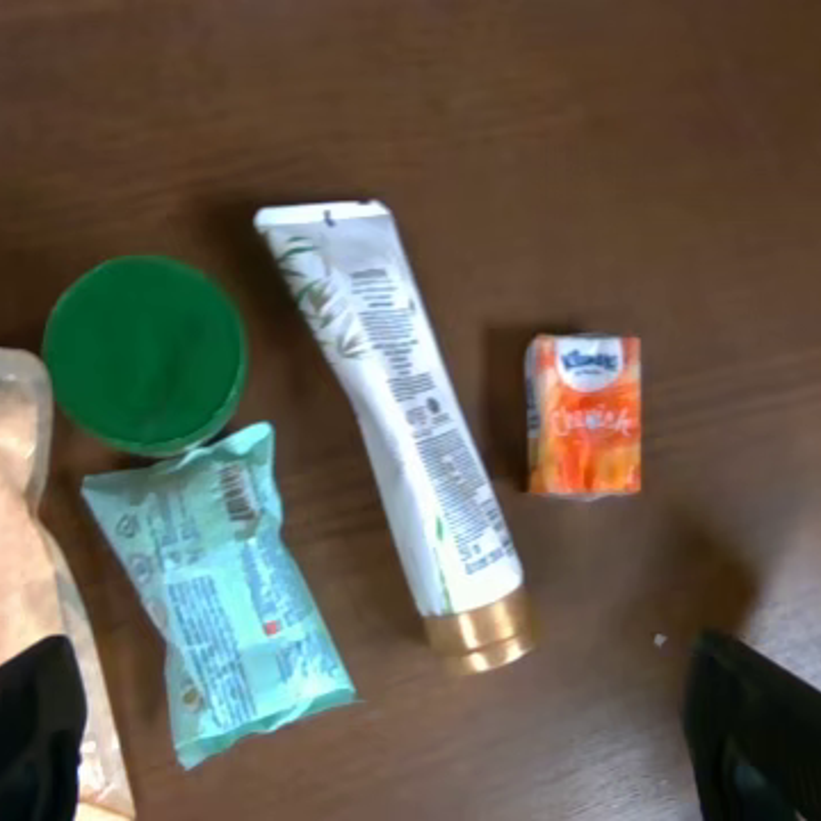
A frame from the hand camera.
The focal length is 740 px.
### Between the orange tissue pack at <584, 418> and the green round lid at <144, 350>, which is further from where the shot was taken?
The orange tissue pack.

